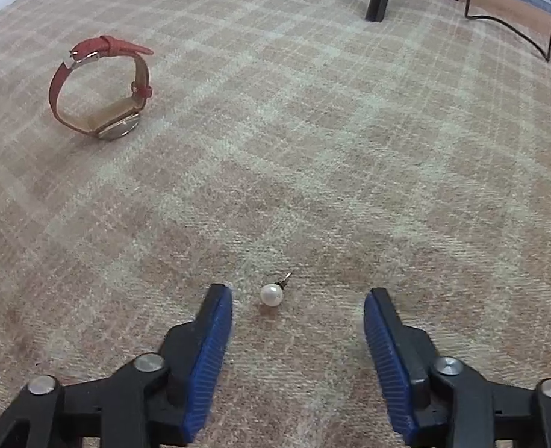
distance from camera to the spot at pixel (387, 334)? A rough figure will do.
Close to 0.10 meters.
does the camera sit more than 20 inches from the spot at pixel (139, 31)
No
